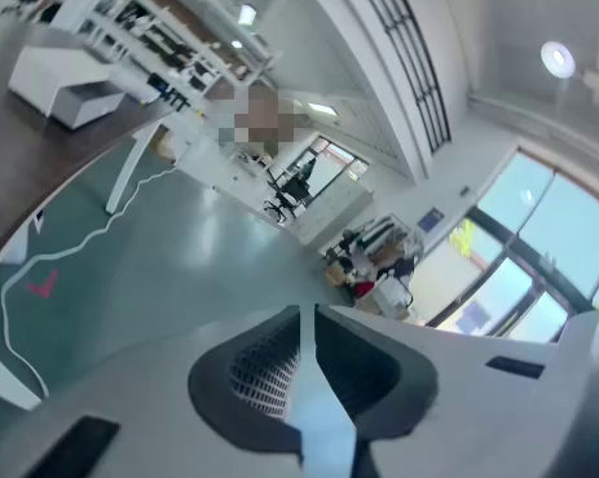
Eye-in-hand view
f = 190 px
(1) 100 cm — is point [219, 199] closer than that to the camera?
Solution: no
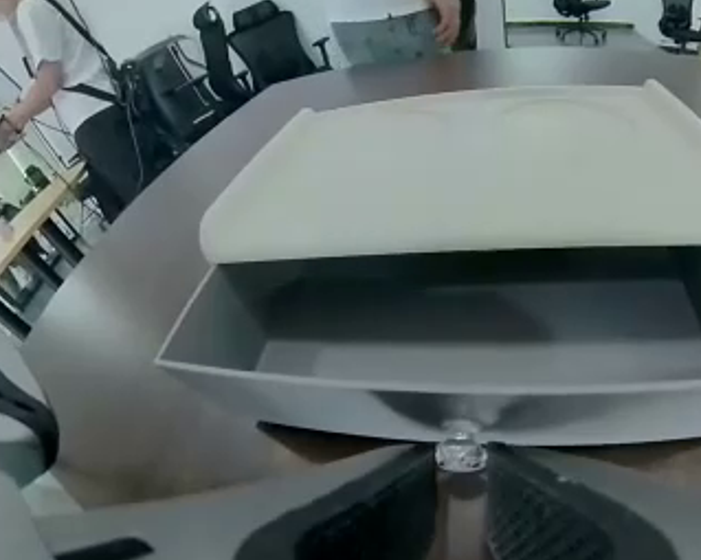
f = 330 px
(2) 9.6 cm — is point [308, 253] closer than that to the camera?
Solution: no
